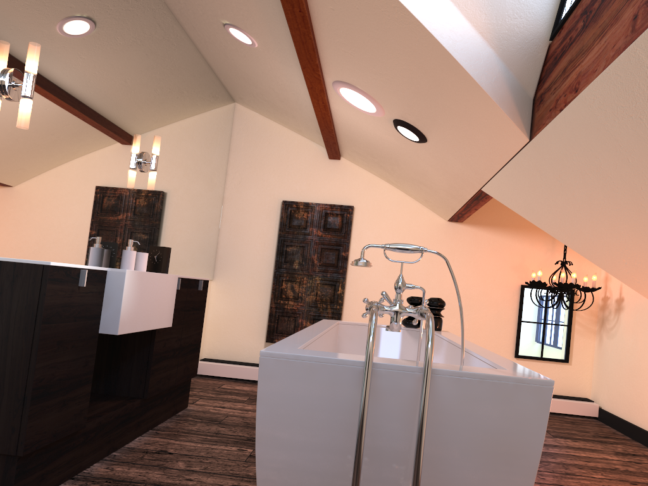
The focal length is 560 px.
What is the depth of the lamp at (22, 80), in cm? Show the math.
Edge pixels: (29, 42), (26, 129)
Physical size ≈ 33.3 cm
Apparent size = √((29 - 26)² + (129 - 42)²) = 87 px
Depth = focal length × physical size / apparent size = 560 × 33.3 / 87 = 214.3 cm
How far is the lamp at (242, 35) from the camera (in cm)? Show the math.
Edge pixels: (225, 24), (256, 46)
Physical size ≈ 23.2 cm
Apparent size = √((256 - 225)² + (46 - 24)²) = 38 px
Depth = focal length × physical size / apparent size = 560 × 23.2 / 38 = 341.9 cm
